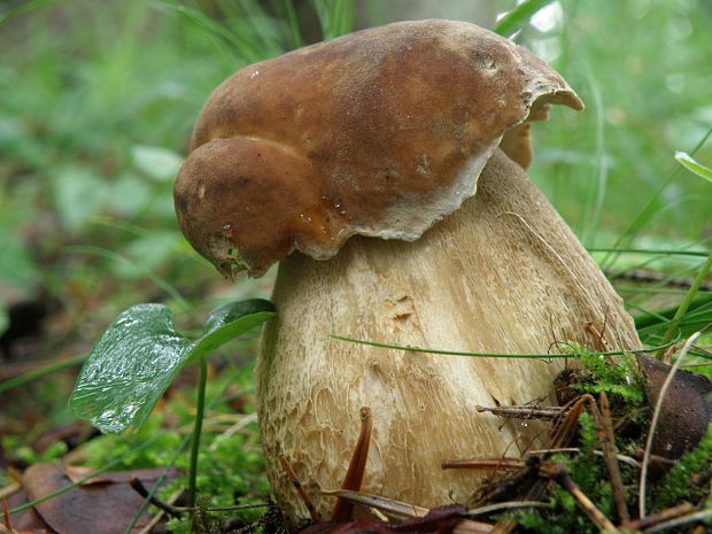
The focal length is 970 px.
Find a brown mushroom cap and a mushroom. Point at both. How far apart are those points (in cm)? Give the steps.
Brown mushroom cap: at (354, 140), depth ≈ 20.2 cm
Mushroom: at (423, 265), depth ≈ 21.3 cm
Offset in the image plane ≈ 3.0 cm
Depth offset = 21.3 − 20.2 = 1.1 cm
Distance = √(offset in the image plane² + depth offset²) = √(3.0² + 1.1²) = 3.2 cm
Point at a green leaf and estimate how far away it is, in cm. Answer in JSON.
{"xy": [149, 361], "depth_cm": 20.9}
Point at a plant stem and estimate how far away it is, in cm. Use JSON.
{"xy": [198, 430], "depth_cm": 22.9}
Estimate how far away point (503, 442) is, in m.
0.199
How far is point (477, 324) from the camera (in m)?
0.211
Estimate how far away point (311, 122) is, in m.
0.206
